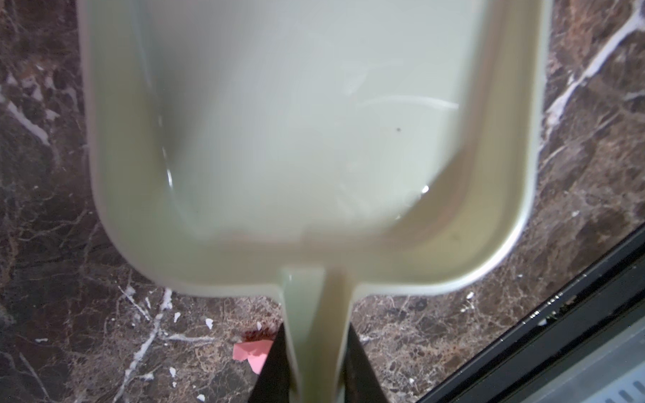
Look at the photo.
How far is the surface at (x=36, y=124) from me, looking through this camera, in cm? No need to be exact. 13 cm.
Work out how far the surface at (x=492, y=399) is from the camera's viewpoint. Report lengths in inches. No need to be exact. 8 in.
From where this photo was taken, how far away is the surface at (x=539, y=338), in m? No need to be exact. 0.18 m.
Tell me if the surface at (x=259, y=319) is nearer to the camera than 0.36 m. Yes.
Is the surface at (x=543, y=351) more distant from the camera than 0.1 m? Yes.
